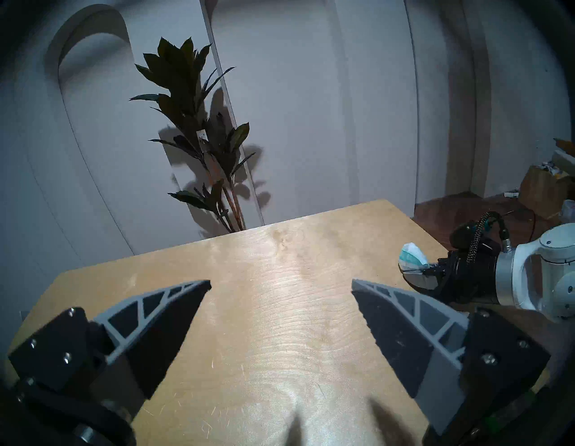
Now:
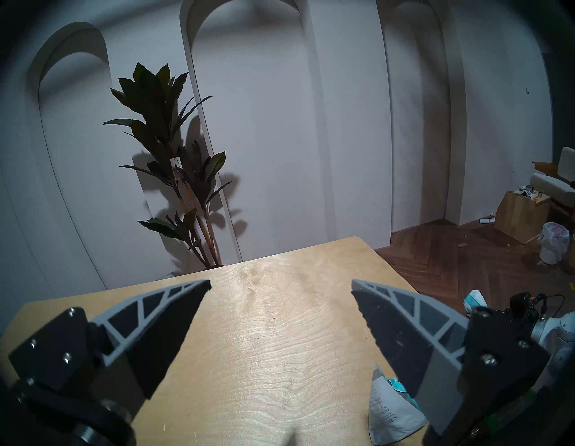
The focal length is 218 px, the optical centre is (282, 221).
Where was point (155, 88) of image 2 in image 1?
[180, 62]
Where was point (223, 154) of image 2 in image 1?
[247, 125]
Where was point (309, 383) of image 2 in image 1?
[344, 320]
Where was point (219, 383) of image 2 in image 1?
[263, 321]
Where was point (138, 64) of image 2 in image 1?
[162, 39]
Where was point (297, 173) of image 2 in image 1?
[320, 143]
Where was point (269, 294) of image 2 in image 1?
[302, 249]
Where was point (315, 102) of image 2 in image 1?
[338, 69]
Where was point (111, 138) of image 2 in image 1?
[137, 113]
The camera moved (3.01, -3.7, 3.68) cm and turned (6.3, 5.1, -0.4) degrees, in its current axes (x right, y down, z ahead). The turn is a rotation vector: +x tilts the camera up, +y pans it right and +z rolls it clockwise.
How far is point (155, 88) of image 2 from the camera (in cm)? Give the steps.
Same point in image 1: (180, 62)
Lens distortion: too large to triangulate
Estimated depth ≈ 93.8 cm
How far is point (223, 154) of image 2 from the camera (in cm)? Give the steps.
Same point in image 1: (247, 125)
Lens distortion: small
Without the rotation = (247, 125) rotated by (-6.3, -5.1, 0.4) degrees = (229, 151)
Disparity in x = 229 - 223 = 6 px, too small to triangulate
Estimated depth ≈ 130.3 cm
